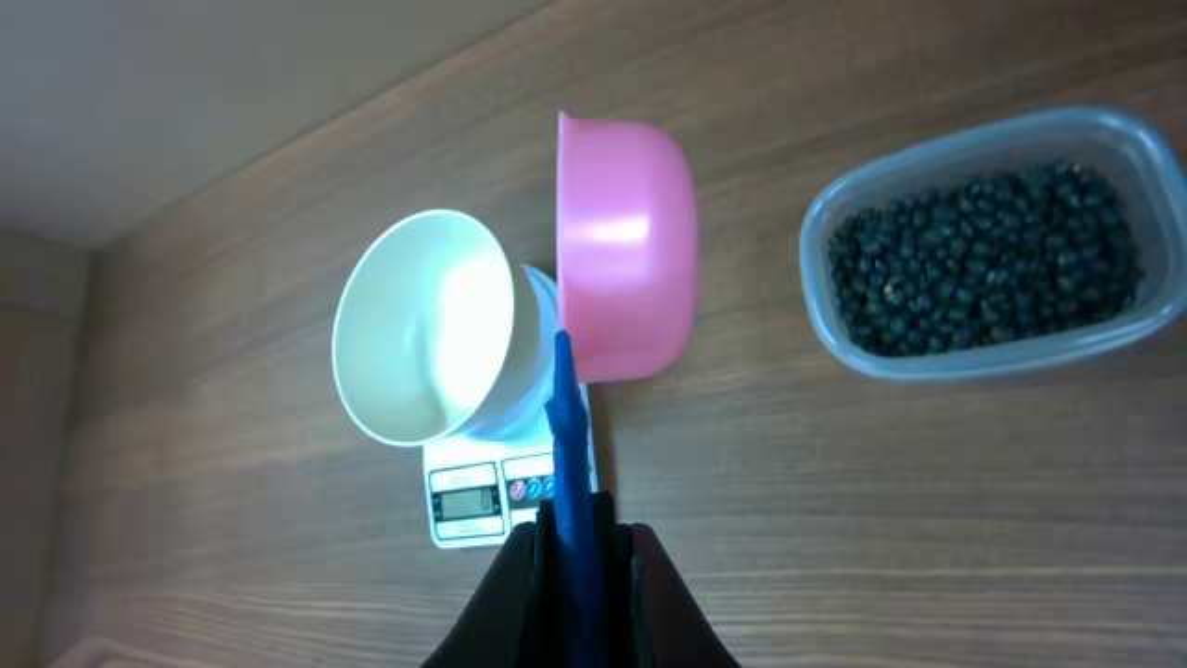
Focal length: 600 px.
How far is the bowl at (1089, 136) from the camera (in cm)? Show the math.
True size ≈ 12.1 cm
Opposite edges: (971, 131), (1024, 370)
Size in the image = √((1024 − 971)² + (370 − 131)²) = 245 px
Depth = focal length × true size ÷ size in the image = 600 × 12.1 ÷ 245 = 29.6 cm
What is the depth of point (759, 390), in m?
0.398
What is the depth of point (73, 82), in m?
0.601
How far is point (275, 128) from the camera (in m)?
0.700
